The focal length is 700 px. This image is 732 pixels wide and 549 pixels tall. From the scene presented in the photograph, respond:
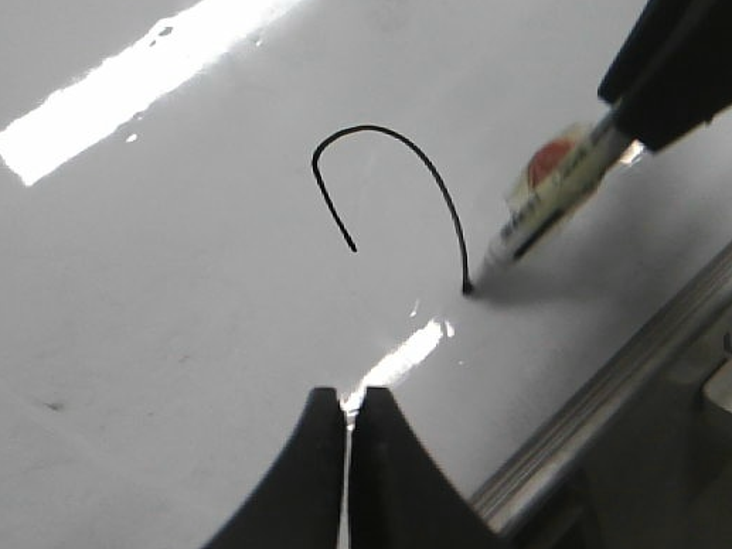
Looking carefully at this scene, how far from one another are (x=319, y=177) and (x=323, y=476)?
0.23 m

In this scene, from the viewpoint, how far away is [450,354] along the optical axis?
11.67 inches

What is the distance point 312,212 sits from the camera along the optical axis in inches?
11.72

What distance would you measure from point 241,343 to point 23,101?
136 mm

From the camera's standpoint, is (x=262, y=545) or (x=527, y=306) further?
(x=527, y=306)

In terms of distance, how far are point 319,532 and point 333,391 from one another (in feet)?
0.69

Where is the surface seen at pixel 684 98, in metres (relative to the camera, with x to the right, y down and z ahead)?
(0.105, -0.058, 0.233)

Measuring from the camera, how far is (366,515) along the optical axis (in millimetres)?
87

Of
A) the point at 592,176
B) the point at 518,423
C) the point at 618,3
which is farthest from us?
the point at 618,3

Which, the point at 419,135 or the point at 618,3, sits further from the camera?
the point at 618,3

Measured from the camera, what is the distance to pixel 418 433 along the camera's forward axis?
0.28 meters

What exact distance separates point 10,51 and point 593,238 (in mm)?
268

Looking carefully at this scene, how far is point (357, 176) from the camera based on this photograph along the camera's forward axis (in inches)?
12.07

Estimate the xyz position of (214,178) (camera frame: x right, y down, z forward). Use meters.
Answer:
(-0.064, -0.040, 0.292)

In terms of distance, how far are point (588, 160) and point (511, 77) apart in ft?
0.32

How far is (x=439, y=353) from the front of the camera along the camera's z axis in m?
0.29

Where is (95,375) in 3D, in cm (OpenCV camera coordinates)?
(-10.2, 3.8, 26.4)

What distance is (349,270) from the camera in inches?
11.62

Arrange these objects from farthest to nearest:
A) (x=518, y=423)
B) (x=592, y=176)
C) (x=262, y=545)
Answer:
1. (x=518, y=423)
2. (x=592, y=176)
3. (x=262, y=545)

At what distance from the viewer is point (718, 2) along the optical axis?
0.691 ft

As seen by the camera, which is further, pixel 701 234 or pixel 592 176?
pixel 701 234

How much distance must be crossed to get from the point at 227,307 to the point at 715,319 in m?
0.22

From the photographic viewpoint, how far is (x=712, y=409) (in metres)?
0.46
